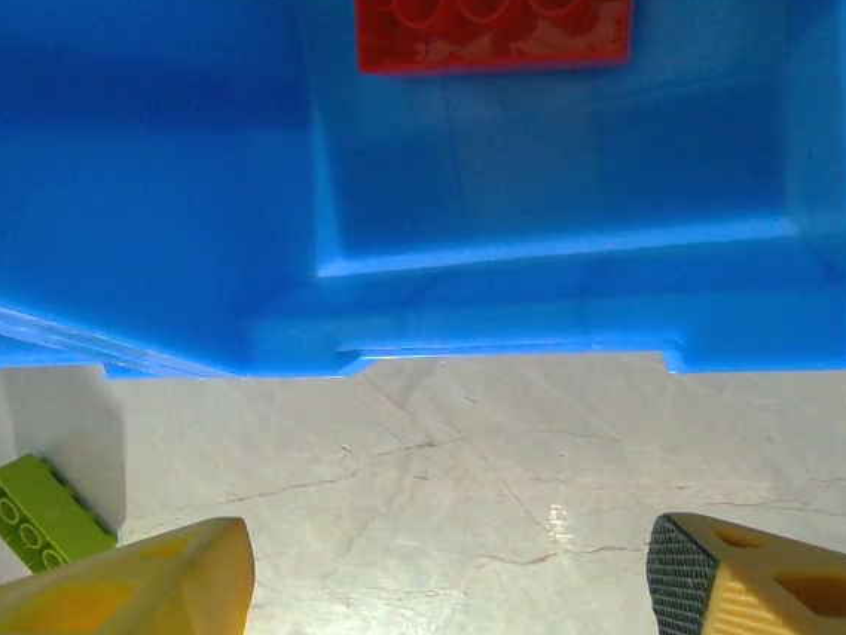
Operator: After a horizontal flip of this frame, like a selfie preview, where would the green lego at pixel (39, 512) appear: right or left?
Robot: Right
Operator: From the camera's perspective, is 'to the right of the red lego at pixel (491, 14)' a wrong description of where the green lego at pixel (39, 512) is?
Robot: Yes
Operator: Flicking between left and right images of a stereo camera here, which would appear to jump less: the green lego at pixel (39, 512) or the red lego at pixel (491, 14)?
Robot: The green lego
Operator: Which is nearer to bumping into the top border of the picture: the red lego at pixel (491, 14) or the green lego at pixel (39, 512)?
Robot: The red lego
